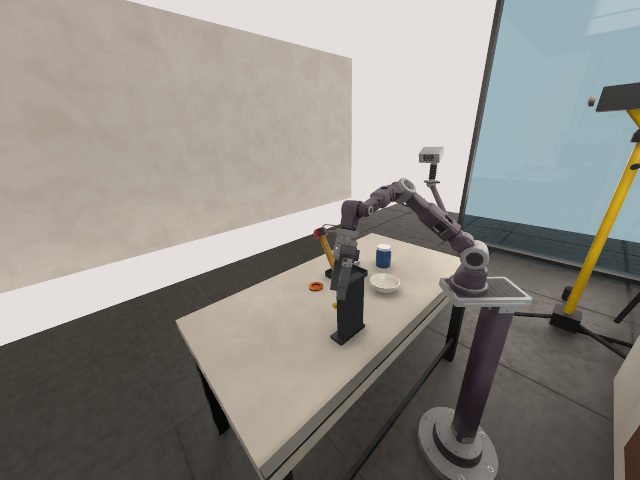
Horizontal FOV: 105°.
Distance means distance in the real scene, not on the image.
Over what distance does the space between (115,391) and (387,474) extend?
178.4cm

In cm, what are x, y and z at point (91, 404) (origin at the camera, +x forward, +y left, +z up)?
(158.7, 147.9, -106.5)

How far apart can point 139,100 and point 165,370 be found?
11.379 feet

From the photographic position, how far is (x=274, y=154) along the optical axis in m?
4.870

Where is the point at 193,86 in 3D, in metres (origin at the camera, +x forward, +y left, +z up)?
(3.679, 1.899, 2.304)

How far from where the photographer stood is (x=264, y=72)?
4.336 metres

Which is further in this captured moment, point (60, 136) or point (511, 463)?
point (60, 136)

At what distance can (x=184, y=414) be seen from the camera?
150.1 centimetres

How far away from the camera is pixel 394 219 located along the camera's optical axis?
4.838 meters

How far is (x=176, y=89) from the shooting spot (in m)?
3.550

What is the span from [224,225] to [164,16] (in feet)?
9.875

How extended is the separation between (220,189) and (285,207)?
145.6 centimetres

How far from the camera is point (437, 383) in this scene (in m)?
1.616

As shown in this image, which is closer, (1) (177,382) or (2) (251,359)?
(2) (251,359)

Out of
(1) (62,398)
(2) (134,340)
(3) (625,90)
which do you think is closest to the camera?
(3) (625,90)

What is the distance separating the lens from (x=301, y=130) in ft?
16.908

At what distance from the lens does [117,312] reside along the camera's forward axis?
8.103 ft

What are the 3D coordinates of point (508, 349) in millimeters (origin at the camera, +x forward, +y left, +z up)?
(1842, -1416, -823)

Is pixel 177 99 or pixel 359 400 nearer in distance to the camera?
pixel 359 400

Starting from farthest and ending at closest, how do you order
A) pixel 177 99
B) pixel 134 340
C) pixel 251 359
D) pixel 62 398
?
1. pixel 177 99
2. pixel 134 340
3. pixel 62 398
4. pixel 251 359

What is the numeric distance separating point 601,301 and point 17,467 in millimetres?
4391

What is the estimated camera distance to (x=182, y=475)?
1224 mm

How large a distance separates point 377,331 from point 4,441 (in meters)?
2.223
